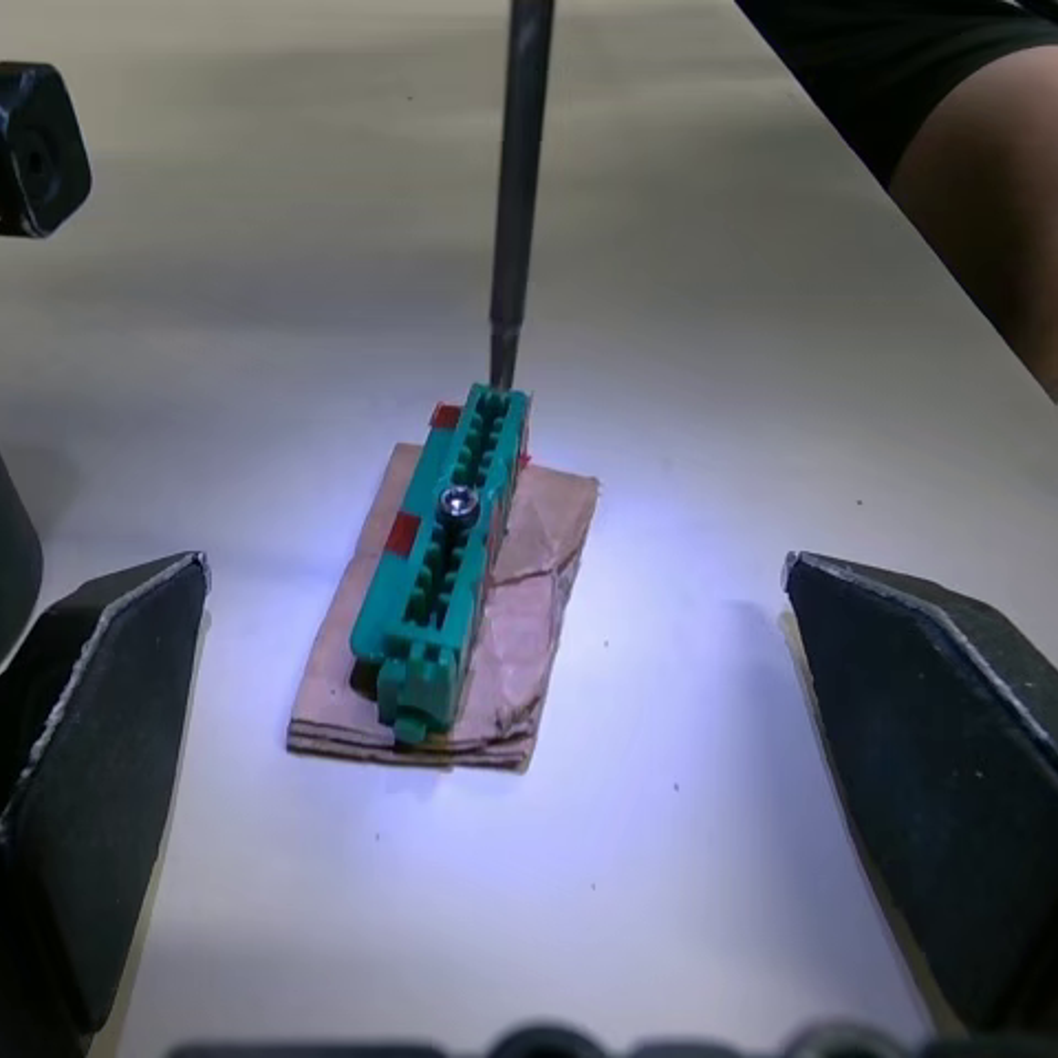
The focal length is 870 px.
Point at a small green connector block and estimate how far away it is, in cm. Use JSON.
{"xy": [415, 629], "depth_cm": 9.0}
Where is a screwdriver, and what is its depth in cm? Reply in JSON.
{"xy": [512, 199], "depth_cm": 8.1}
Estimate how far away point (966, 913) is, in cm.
6.8
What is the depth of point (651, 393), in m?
0.143
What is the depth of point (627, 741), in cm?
10.0
